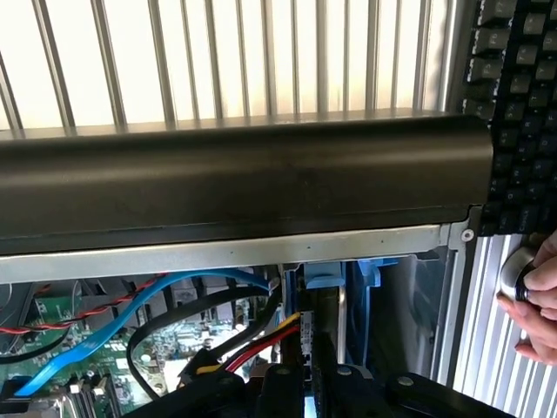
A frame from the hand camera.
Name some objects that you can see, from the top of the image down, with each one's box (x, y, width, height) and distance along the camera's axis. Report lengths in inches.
1. black computer keyboard: [461, 0, 96, 236]; 9.8 in
2. blue plastic bracket: [347, 258, 52, 108]; 6.8 in
3. blue plastic bracket: [304, 262, 42, 28]; 5.7 in
4. blue flat cable: [15, 269, 253, 128]; 6.7 in
5. black cable: [126, 287, 141, 113]; 7.0 in
6. green circuit board: [0, 297, 232, 118]; 12.5 in

